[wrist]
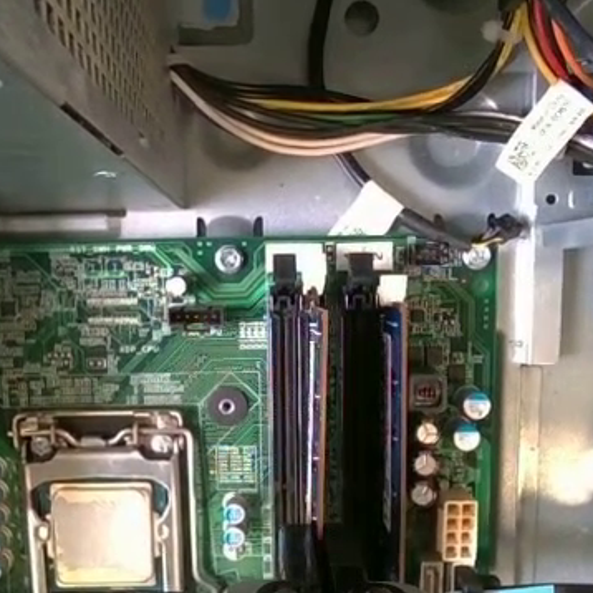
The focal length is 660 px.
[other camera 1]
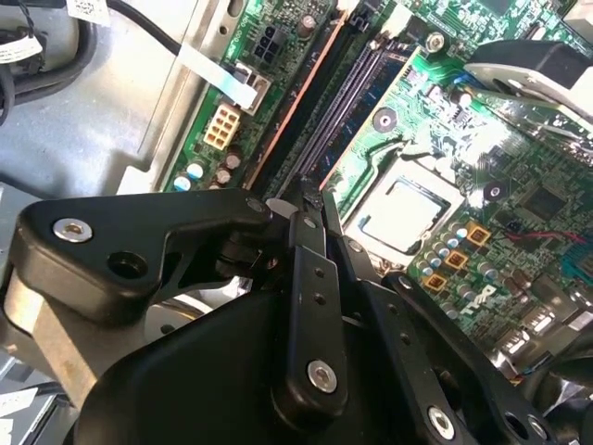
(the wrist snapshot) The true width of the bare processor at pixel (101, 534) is 3.1 centimetres.
